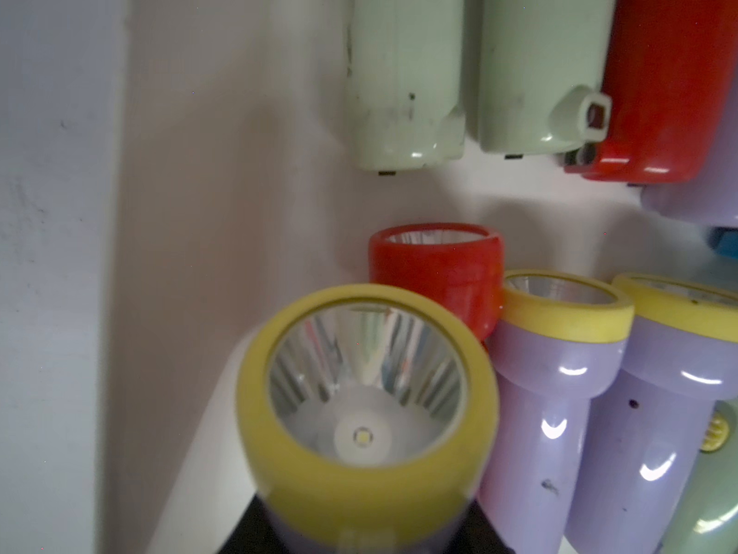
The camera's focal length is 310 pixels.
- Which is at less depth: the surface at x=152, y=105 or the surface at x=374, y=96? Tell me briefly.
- Pretty sure it's the surface at x=374, y=96.
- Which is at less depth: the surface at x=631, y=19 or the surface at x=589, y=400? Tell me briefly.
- Pretty sure it's the surface at x=631, y=19.
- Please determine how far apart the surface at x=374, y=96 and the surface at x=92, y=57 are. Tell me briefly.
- 4.2 inches
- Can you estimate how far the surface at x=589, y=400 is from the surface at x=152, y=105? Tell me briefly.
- I'd say 7.7 inches.
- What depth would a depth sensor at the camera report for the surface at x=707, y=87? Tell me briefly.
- The depth is 3.9 inches.
